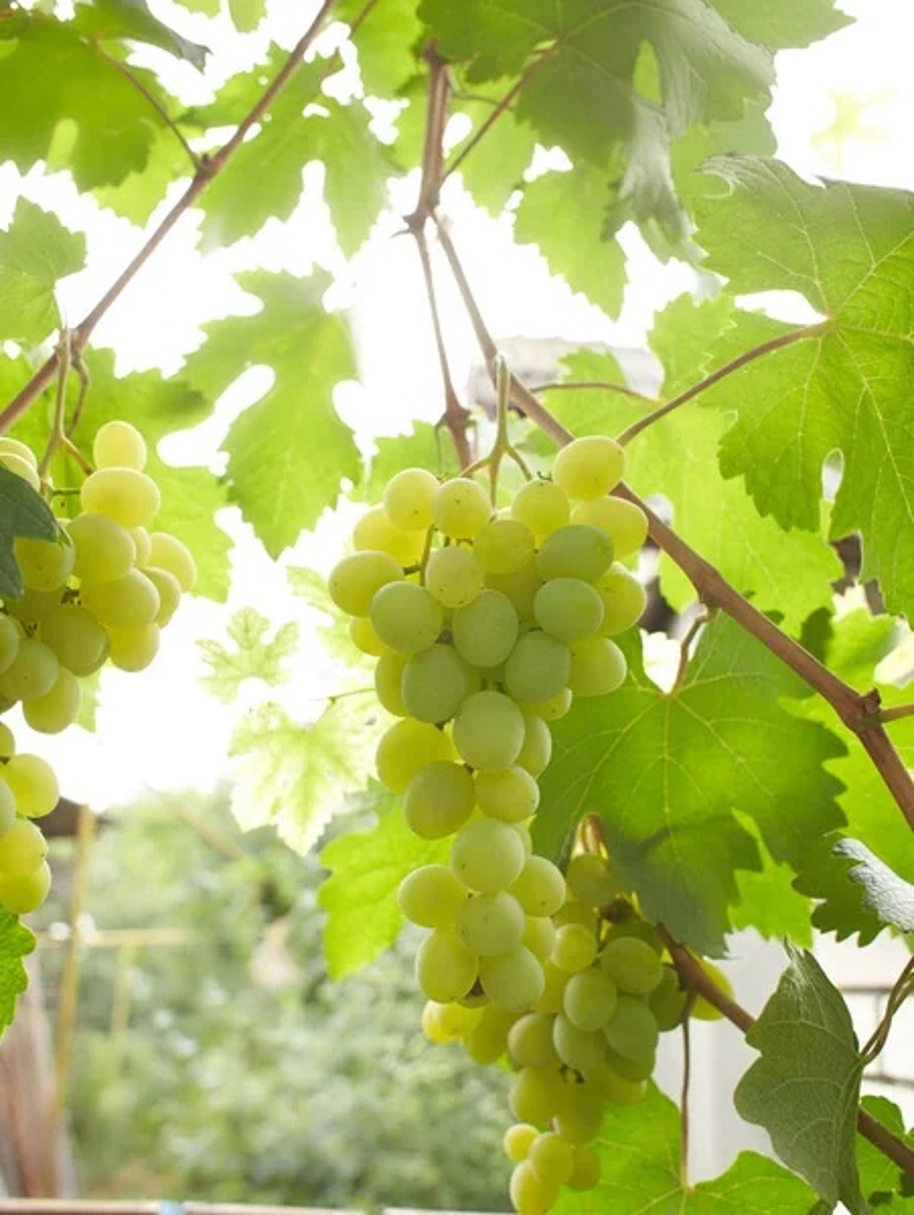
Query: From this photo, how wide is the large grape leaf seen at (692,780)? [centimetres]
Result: 9.8
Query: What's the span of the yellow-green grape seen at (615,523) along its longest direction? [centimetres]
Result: 2.2
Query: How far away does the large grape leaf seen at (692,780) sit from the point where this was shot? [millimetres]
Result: 585
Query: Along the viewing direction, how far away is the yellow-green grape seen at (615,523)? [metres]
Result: 0.506
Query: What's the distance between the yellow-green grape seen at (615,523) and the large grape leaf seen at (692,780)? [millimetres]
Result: 117
